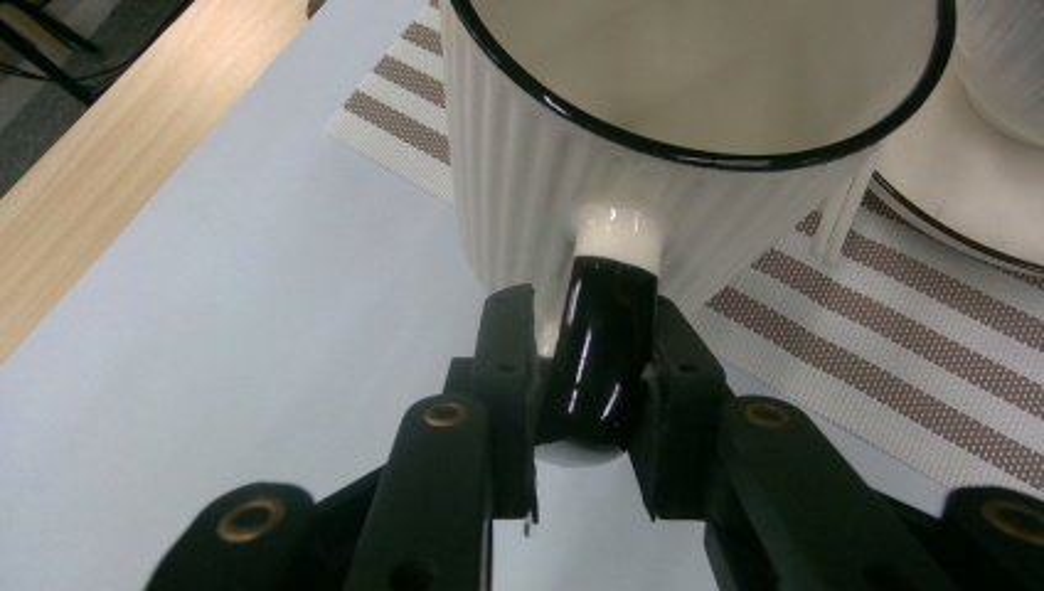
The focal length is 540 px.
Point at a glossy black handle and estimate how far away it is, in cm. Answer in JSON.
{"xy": [604, 350], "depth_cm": 7.2}
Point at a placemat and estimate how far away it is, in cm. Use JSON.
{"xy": [890, 336], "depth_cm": 19.3}
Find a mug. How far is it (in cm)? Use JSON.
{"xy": [673, 193], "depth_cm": 6.7}
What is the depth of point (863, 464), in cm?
18.2
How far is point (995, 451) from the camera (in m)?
0.179
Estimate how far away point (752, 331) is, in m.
0.198
